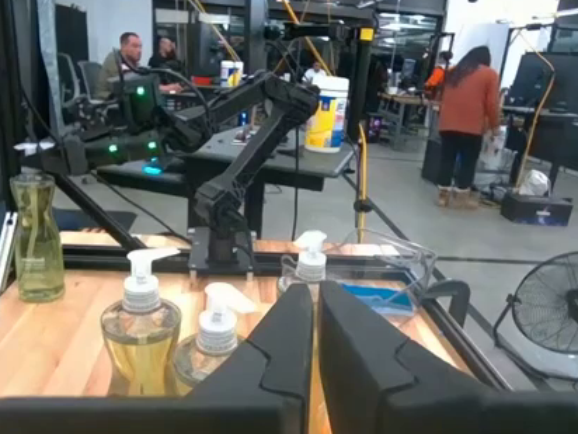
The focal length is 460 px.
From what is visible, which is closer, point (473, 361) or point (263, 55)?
point (473, 361)

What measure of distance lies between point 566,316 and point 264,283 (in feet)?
5.90

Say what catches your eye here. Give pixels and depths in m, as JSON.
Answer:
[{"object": "held bottle", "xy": [37, 238], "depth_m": 0.693}]

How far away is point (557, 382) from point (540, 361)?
14.4 cm

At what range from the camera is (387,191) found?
4845 mm

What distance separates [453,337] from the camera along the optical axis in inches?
28.63

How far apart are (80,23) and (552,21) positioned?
221.08 inches

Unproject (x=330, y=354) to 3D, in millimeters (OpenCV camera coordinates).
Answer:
(8, 28, 93)

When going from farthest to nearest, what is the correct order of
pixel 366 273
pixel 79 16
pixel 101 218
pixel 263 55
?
1. pixel 79 16
2. pixel 263 55
3. pixel 366 273
4. pixel 101 218

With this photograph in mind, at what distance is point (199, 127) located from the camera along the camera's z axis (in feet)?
2.46

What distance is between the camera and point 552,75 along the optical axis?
4399 millimetres

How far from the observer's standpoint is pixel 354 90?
1503 millimetres

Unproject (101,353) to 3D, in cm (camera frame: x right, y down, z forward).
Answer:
(-25.8, 18.7, 61.1)

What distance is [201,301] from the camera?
0.77 meters

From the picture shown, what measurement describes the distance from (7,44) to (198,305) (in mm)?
511

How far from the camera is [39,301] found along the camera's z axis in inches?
28.09

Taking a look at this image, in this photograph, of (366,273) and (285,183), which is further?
(285,183)

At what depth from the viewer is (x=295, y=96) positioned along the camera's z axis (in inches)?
33.25
